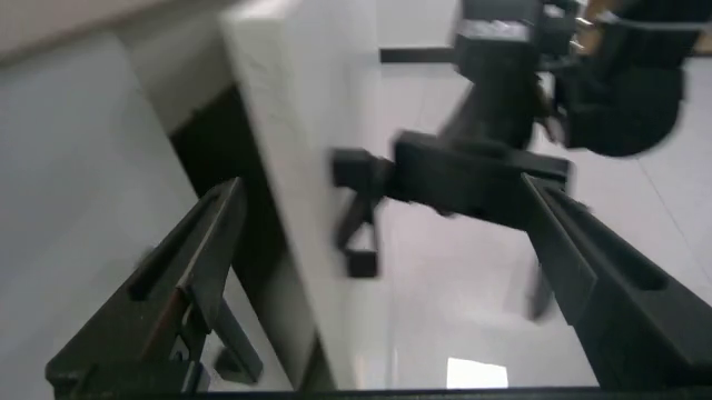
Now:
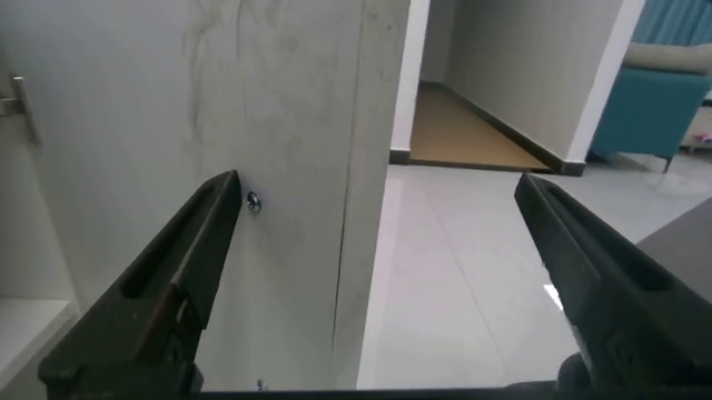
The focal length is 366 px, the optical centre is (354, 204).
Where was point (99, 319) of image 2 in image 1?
on the gripper
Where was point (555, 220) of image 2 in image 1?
on the gripper
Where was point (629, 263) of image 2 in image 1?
on the gripper
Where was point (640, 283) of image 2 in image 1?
on the gripper
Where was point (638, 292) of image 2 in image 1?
on the gripper
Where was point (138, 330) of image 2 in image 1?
on the gripper
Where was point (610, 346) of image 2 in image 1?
on the gripper
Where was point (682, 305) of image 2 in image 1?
on the gripper
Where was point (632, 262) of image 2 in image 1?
on the gripper
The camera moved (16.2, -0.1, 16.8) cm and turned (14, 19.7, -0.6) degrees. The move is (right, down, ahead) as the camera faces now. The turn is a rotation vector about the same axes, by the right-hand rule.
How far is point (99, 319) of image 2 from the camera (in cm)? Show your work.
In image 1: it moves with the camera, so can't triangulate
Depth: about 7.0 cm
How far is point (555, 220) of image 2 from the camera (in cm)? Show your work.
In image 1: it moves with the camera, so can't triangulate
Depth: about 10.0 cm
